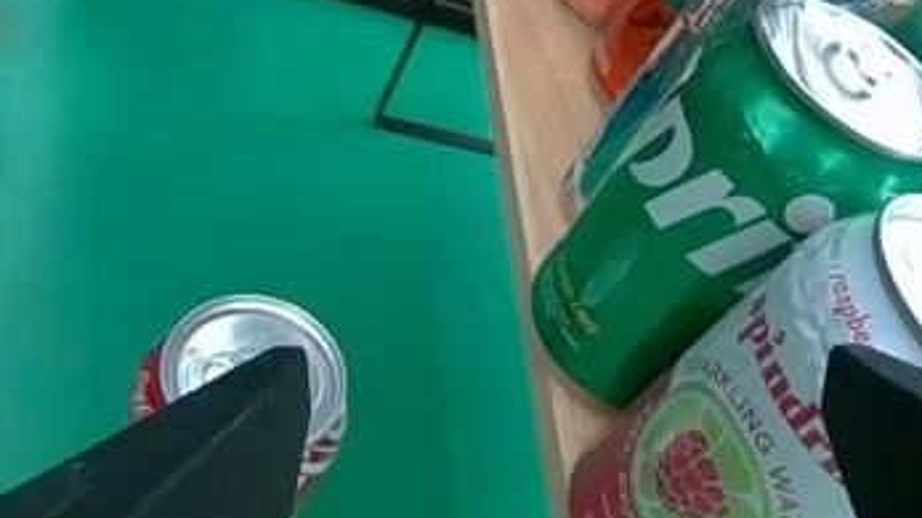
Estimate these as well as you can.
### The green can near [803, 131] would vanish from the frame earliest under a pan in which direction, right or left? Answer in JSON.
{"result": "left"}

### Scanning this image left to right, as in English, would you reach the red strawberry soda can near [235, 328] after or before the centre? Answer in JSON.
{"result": "before"}

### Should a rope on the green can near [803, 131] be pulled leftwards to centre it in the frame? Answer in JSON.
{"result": "yes"}

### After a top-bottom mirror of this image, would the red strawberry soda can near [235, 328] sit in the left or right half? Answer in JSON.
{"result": "left"}

